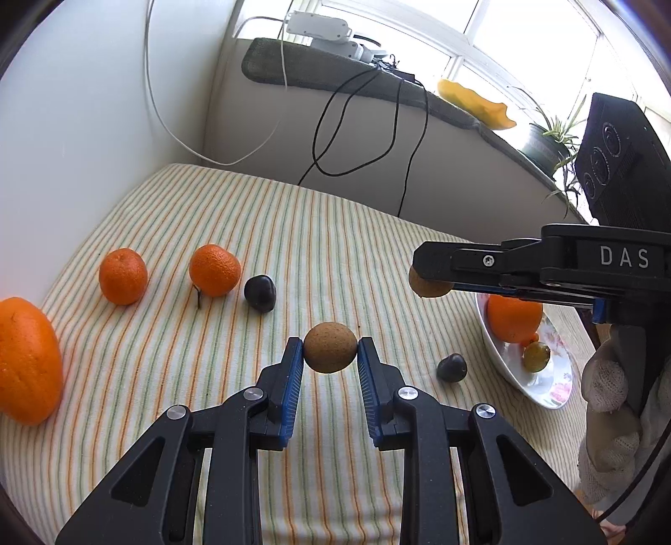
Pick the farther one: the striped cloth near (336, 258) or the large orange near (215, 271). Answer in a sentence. Given the striped cloth near (336, 258) and the large orange near (215, 271), the farther one from the lens is the striped cloth.
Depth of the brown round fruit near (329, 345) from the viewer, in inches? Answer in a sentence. The brown round fruit near (329, 345) is at a depth of 4 inches.
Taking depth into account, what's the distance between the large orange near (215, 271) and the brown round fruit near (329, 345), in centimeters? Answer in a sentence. Going straight from the large orange near (215, 271) to the brown round fruit near (329, 345) covers 9 centimeters.
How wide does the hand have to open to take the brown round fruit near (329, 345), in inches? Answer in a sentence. For the brown round fruit near (329, 345), the width is 1 inch.
